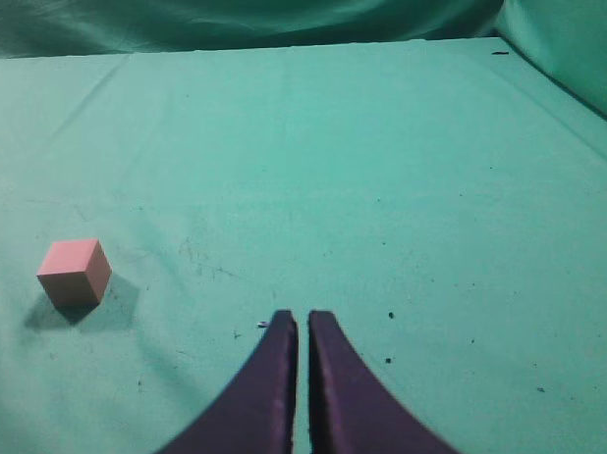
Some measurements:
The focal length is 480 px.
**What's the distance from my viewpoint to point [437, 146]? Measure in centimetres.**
around 43.5 cm

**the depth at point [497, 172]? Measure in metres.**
around 0.398 m

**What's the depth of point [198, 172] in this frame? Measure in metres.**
around 0.426 m

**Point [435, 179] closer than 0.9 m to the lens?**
yep

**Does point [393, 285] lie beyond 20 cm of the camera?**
yep

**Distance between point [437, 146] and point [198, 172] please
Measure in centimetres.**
around 21.6 cm

